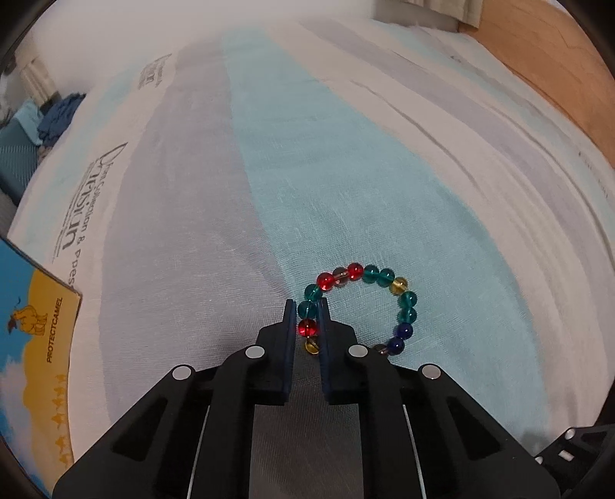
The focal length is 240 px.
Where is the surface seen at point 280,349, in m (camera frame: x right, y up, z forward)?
(-0.009, -0.037, 0.083)

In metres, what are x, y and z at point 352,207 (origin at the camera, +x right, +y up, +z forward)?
(0.033, 0.031, 0.159)

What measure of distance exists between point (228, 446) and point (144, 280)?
138mm

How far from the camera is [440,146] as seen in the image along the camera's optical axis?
0.20 metres

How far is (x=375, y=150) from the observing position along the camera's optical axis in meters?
0.20

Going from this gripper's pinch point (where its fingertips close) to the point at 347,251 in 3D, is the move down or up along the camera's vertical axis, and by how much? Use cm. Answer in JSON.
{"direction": "up", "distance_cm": 3.5}

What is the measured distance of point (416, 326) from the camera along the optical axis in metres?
0.12

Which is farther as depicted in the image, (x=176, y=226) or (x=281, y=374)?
(x=176, y=226)

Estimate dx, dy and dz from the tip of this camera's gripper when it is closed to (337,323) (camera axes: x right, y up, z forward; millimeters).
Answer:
(14, 4, -33)

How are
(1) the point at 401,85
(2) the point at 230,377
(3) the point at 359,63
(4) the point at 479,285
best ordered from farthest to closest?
(3) the point at 359,63 > (1) the point at 401,85 > (4) the point at 479,285 > (2) the point at 230,377

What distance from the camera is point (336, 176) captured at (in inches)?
6.98

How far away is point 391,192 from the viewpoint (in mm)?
165

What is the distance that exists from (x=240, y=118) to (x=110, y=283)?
0.738ft

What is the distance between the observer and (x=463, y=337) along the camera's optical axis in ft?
0.36

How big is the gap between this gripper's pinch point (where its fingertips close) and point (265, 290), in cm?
2.6

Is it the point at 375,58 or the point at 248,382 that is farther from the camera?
the point at 375,58

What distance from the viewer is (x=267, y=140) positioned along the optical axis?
0.692 feet

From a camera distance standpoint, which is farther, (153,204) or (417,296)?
(153,204)

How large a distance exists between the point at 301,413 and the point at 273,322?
0.05 meters

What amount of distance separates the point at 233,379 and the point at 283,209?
0.12 meters

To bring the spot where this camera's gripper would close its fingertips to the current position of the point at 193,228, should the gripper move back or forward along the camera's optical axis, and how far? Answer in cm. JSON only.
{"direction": "forward", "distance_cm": 2.6}

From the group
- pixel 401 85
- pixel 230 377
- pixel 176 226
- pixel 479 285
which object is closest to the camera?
pixel 230 377

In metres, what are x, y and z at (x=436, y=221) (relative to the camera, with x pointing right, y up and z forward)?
(0.093, 0.022, 0.149)

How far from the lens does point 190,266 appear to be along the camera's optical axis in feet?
0.46

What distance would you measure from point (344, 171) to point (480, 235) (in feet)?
0.39

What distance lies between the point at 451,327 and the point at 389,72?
0.46 meters

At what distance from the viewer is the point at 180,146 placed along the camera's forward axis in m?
0.22
